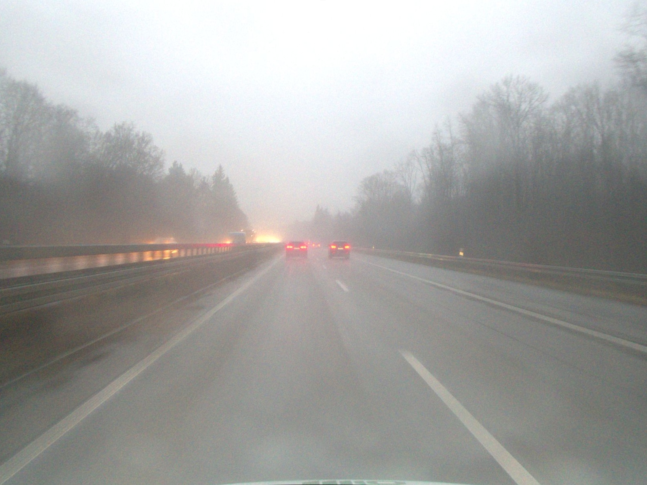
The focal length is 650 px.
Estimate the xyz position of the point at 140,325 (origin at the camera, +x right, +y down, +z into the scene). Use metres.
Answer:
(-3.16, 1.37, 11.26)

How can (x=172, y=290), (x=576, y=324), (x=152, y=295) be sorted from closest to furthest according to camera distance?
(x=576, y=324) → (x=152, y=295) → (x=172, y=290)

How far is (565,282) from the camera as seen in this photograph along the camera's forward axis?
2463cm

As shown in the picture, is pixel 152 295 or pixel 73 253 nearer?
pixel 73 253

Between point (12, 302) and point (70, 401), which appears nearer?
point (70, 401)

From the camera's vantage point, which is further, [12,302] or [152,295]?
[152,295]

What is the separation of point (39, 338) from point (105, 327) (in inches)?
44.3

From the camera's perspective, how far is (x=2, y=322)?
8.92 metres

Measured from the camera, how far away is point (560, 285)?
24621 mm

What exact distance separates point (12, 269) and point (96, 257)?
4033 millimetres

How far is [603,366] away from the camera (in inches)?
327

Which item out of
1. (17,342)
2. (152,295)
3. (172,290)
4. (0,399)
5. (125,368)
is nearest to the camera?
(0,399)

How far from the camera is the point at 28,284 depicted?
34.6 feet

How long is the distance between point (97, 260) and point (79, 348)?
493 cm

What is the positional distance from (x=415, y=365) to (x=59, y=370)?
4.18m

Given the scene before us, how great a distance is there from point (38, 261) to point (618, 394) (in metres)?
8.50

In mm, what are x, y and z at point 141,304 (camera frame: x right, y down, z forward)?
(-3720, 1198, 13312)

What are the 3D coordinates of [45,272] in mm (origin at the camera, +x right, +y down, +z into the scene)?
(-4479, 464, 10481)

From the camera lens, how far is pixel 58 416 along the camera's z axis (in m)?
5.56

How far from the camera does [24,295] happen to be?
8.91 m

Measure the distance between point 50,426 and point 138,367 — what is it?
8.50 ft

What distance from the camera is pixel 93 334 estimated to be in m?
9.22

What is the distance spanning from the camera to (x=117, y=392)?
6603 millimetres
